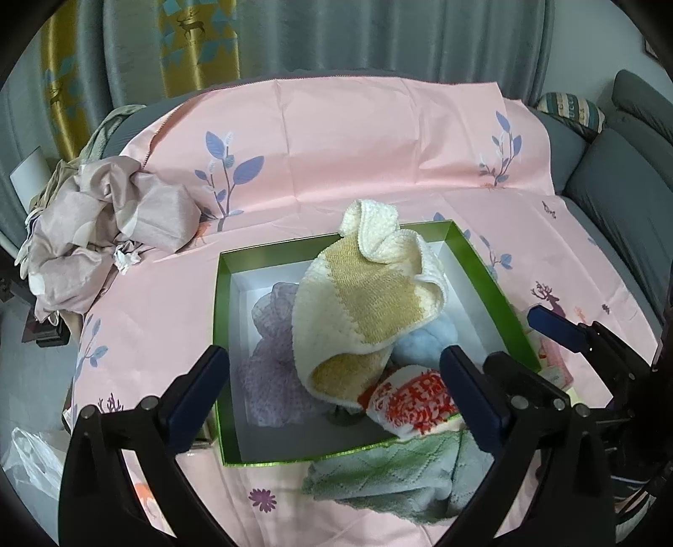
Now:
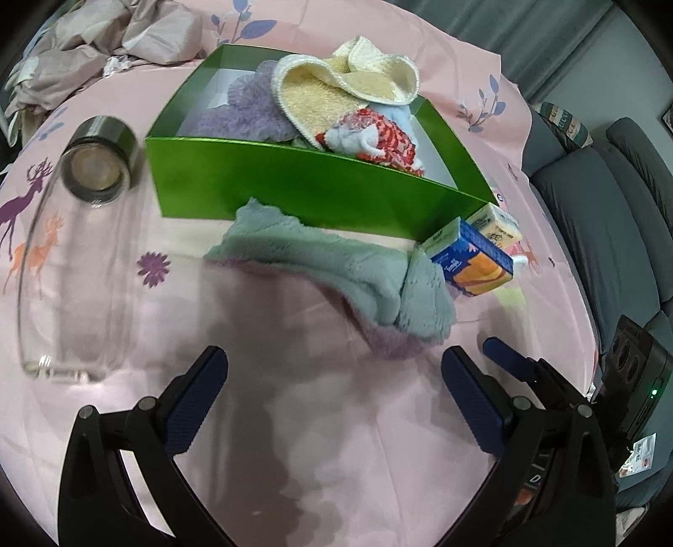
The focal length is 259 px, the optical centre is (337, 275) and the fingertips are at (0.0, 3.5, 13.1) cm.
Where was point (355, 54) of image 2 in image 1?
[364, 232]
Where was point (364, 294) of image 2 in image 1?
[424, 491]
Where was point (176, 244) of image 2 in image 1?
[273, 483]
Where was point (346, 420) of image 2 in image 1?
out of view
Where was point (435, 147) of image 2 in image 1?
[473, 287]
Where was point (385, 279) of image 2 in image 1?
[439, 473]
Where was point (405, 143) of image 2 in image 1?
[440, 404]
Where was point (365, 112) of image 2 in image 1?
[396, 409]
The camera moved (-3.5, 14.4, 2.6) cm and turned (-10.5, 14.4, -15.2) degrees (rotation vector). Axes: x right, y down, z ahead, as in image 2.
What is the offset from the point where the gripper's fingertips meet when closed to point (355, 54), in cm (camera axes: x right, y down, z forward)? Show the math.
Same point in image 1: (364, 232)
Lens distortion: too large to triangulate
Depth ≈ 18.2 cm
Right of the camera ≈ 1.7 cm
Down from the camera ≈ -21.3 cm
Offset = (right, down, depth) - fingertips = (1.7, -21.3, 18.2) - (0.0, 3.5, 13.1) = (1.7, -24.8, 5.1) cm
If I closed now, would that point be between the fingertips? no
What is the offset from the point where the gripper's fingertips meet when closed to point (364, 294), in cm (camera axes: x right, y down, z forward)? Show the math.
Same point in image 1: (424, 491)
Lens distortion: too large to triangulate
Depth ≈ 15.4 cm
Right of the camera = (x - centre x) × depth / focal length = (364 - 337) × 15.4 / 259 = 1.6 cm
Down from the camera = (y - centre y) × depth / focal length = (294 - 275) × 15.4 / 259 = 1.1 cm
Offset = (right, down, depth) - fingertips = (1.6, 1.1, 15.4) - (0.0, 3.5, 13.1) = (1.6, -2.4, 2.3) cm
If I closed now, would that point be between the fingertips? no
